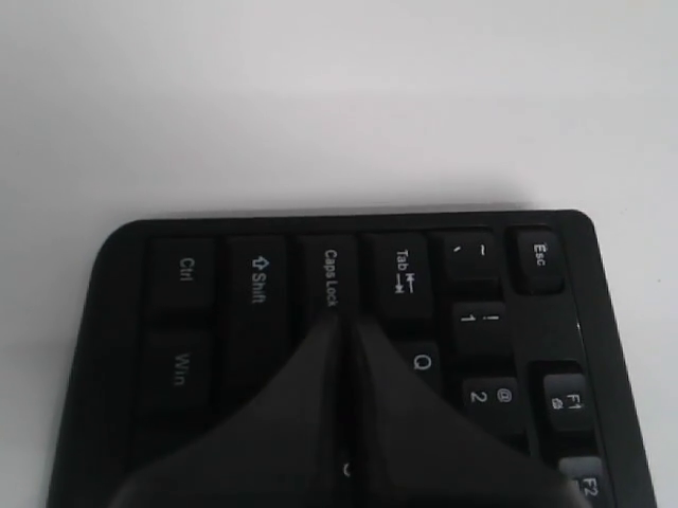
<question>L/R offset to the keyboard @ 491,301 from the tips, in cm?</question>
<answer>right by 3.9</answer>
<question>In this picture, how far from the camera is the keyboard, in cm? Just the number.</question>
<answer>13.8</answer>
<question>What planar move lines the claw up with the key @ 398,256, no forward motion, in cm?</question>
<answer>right by 1.5, up by 1.9</answer>
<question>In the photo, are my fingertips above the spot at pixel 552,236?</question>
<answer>no</answer>
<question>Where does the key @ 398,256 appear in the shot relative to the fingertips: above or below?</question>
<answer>above</answer>
